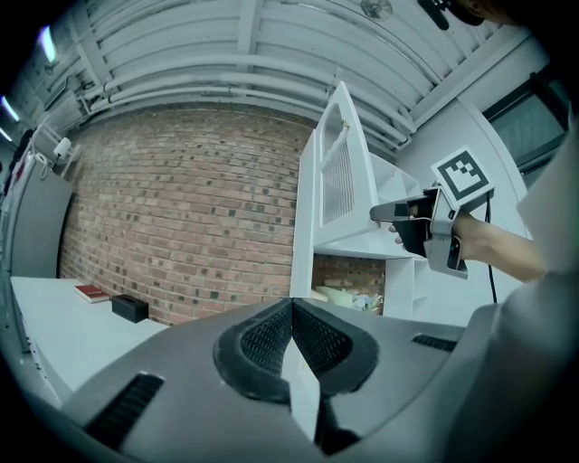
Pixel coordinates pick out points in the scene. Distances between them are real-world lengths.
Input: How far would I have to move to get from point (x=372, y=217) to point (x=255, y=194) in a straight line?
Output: approximately 71.7 centimeters
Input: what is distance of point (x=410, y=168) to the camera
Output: approximately 119.6 centimeters
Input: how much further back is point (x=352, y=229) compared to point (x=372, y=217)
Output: approximately 6.7 centimeters
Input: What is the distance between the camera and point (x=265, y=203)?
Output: approximately 81.4 centimeters
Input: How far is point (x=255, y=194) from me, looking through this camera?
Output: approximately 80.9 centimeters
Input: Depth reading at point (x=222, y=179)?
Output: approximately 77.5 centimeters
